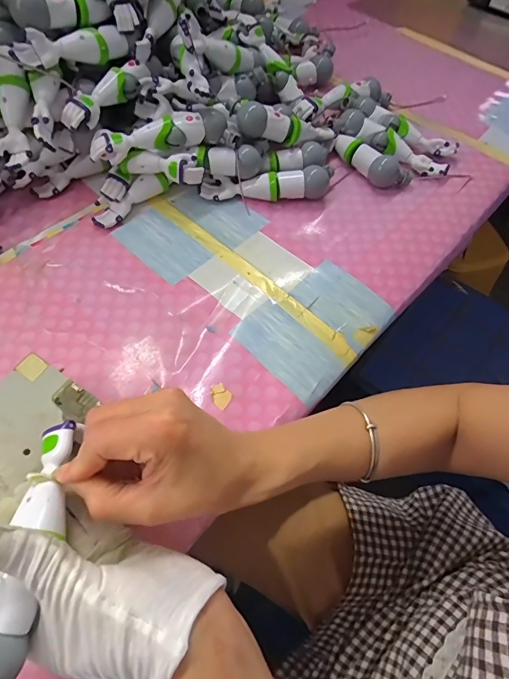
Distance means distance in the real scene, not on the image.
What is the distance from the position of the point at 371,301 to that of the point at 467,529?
0.26m

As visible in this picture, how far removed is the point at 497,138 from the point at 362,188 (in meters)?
0.24

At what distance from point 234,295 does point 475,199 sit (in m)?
0.33

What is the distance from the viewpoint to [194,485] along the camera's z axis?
231 mm

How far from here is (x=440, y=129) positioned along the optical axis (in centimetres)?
58.5

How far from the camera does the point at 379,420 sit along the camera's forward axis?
0.32 m

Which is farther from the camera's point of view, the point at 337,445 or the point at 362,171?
the point at 362,171

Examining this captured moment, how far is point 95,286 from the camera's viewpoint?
0.42 meters

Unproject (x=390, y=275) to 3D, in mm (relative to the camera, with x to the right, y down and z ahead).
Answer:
(148, -69, 444)

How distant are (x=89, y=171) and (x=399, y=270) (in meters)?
0.38

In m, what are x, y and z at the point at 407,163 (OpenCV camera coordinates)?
(0.195, -0.225, 0.521)

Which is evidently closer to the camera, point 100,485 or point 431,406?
point 100,485

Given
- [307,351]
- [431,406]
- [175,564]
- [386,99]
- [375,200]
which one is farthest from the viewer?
[386,99]

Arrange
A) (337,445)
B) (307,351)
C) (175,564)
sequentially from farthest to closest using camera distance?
(307,351), (337,445), (175,564)

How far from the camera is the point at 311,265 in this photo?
1.456 ft

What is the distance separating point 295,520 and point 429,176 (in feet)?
1.43

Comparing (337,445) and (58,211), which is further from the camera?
(58,211)

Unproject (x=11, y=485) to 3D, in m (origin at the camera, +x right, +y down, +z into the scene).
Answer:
(-0.160, 0.096, 0.269)

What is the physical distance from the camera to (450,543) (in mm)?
411

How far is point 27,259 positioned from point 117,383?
0.18 metres

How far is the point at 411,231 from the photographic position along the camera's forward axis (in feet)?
1.56

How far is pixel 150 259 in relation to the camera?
17.46 inches

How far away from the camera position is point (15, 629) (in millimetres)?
201
